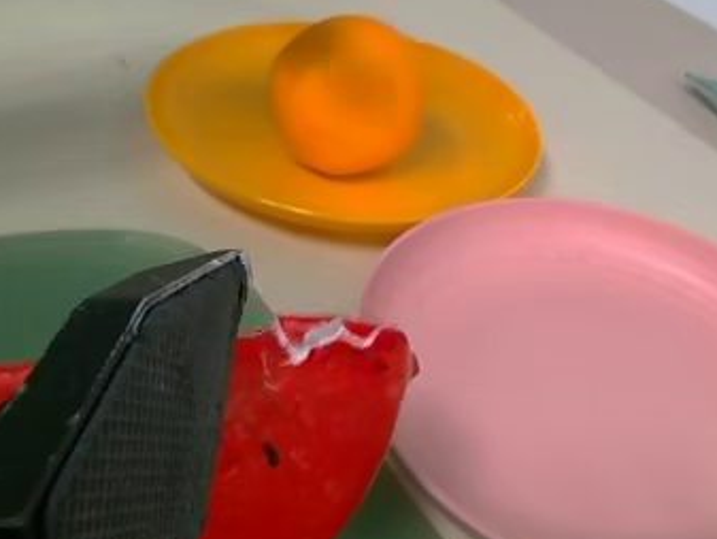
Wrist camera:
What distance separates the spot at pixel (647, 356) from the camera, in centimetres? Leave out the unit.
33.9
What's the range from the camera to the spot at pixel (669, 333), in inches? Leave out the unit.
13.9
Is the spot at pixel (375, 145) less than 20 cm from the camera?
Nope
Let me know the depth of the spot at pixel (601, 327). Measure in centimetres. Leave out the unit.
35.0
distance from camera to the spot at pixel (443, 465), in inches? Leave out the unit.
11.0
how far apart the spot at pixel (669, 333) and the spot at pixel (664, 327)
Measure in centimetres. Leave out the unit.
0.4
